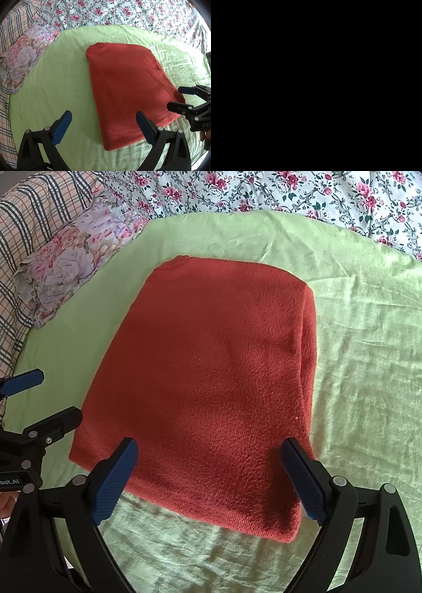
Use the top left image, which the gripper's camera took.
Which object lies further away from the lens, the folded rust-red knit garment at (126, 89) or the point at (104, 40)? The point at (104, 40).
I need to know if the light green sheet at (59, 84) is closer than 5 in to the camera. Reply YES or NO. NO.
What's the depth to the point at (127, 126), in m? ~0.145 m.
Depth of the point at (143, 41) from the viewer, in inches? ~12.0 in.
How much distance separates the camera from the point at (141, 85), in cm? ~18.2 cm.
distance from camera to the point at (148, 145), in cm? ~14.3 cm.
